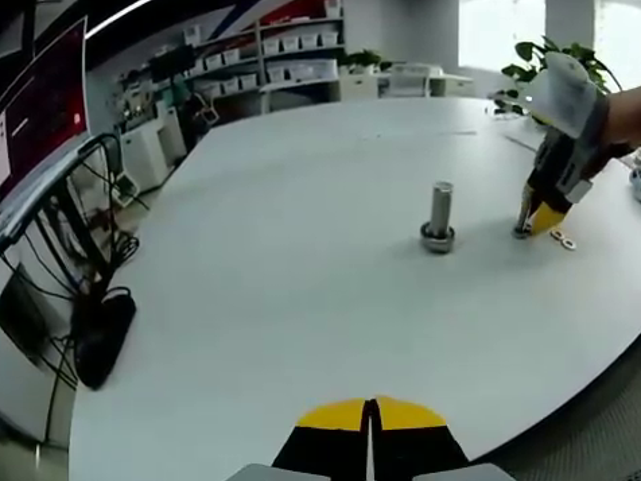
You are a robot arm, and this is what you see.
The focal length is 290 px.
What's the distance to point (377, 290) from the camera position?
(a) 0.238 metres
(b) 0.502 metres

a

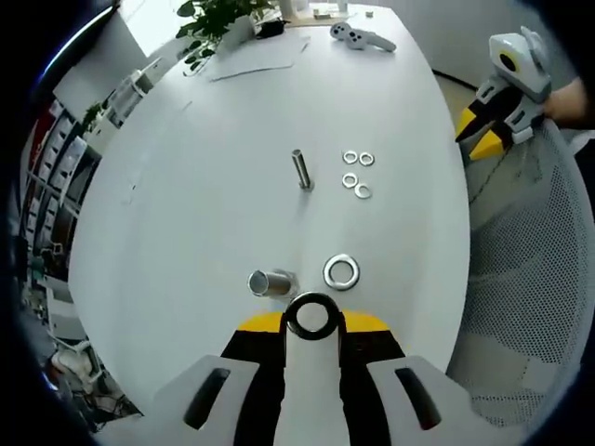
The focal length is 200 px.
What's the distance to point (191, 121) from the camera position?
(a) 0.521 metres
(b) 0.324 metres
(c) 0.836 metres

b

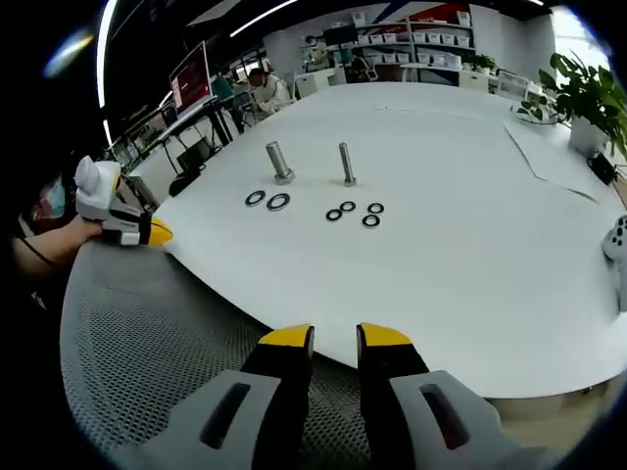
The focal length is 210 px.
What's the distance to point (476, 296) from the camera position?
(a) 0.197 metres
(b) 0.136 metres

b

